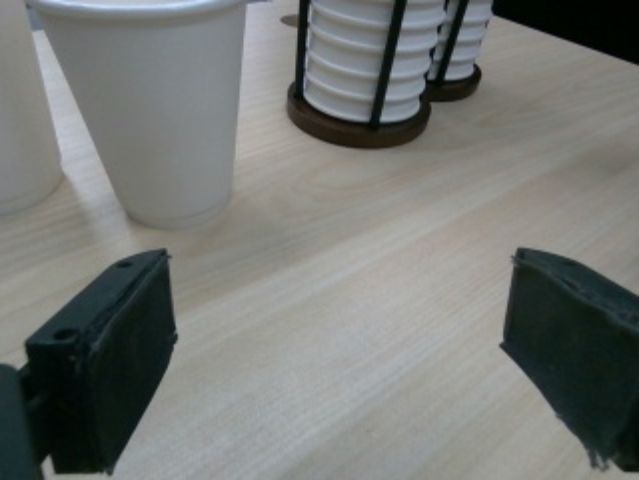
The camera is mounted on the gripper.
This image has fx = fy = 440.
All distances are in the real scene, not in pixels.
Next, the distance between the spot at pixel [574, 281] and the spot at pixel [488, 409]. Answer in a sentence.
In the real scene, the spot at pixel [574, 281] and the spot at pixel [488, 409] are separated by 11.6 cm, point to point.
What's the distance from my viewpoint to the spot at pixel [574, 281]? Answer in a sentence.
From the viewpoint of this photo, the spot at pixel [574, 281] is 6.6 cm away.
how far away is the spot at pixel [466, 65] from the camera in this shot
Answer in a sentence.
Measured from the camera, the spot at pixel [466, 65] is 34.8 cm away.
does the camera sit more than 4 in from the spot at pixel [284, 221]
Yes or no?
yes
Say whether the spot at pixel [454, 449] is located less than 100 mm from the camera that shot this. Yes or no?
no
